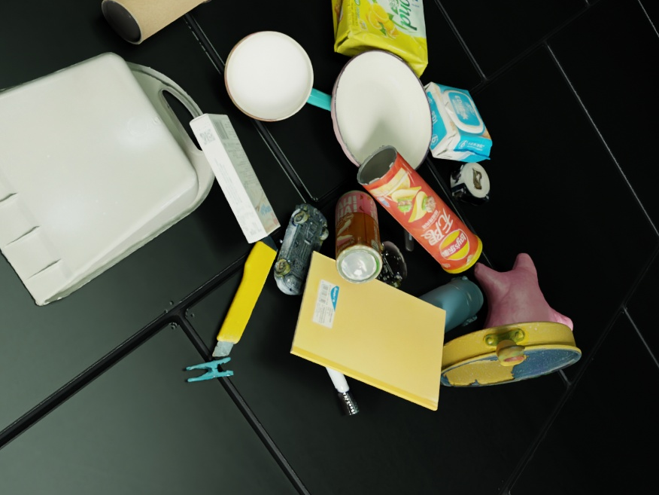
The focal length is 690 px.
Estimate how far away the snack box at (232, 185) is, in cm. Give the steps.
Edges: (204, 113), (266, 236)
Physical size across the view ≈ 16.6 cm
Apparent size = √((266 - 204)² + (236 - 113)²) = 138 px
Depth = focal length · physical size / apparent size = 690 · 16.6 / 138 = 83.0 cm
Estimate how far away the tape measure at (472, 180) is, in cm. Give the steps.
Edges: (475, 162), (475, 204)
Physical size across the view ≈ 6.8 cm
Apparent size = 204 - 162 = 42 px
Depth = focal length · physical size / apparent size = 690 · 6.8 / 42 = 111.7 cm
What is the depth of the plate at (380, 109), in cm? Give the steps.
Edges: (360, 53), (359, 165)
Physical size across the view ≈ 16.6 cm
Apparent size = √((360 - 359)² + (165 - 53)²) = 112 px
Depth = focal length · physical size / apparent size = 690 · 16.6 / 112 = 102.3 cm
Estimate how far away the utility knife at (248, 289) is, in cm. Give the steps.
Edges: (269, 237), (219, 357)
Physical size across the view ≈ 15.7 cm
Apparent size = √((269 - 219)² + (357 - 237)²) = 130 px
Depth = focal length · physical size / apparent size = 690 · 15.7 / 130 = 83.3 cm
